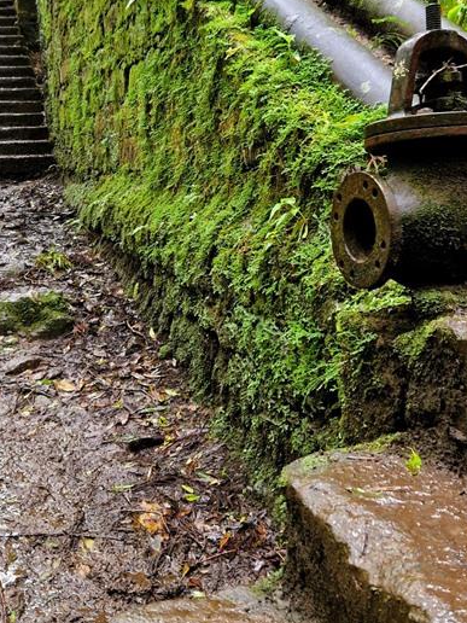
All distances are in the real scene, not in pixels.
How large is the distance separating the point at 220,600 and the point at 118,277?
362cm

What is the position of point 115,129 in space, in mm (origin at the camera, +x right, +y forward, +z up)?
(-988, 5887, 1519)

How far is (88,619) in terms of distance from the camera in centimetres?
266

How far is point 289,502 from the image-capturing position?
191 cm

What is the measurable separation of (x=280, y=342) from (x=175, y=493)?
0.86 metres

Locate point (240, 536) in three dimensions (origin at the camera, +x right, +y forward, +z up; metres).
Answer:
(0.02, 2.95, -0.86)

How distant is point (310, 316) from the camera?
2.74m

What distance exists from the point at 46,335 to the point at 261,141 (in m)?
2.17

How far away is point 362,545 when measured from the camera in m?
1.61

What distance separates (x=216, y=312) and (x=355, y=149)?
124 centimetres

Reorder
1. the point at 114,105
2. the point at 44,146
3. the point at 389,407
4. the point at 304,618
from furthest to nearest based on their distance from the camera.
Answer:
the point at 44,146
the point at 114,105
the point at 389,407
the point at 304,618

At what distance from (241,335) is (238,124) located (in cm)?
110

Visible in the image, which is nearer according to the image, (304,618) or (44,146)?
(304,618)

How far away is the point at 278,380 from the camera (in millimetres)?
2943

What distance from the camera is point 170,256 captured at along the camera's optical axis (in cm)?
414

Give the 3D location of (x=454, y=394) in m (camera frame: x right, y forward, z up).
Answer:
(0.56, 1.91, -0.20)

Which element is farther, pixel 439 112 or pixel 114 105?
pixel 114 105

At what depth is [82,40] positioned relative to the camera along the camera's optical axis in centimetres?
700

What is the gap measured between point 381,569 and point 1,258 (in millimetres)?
5053

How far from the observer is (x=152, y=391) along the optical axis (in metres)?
4.05

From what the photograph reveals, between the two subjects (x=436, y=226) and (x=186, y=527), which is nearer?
(x=436, y=226)

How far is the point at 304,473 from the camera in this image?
1941mm

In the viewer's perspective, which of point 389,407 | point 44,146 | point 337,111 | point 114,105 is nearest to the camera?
point 389,407
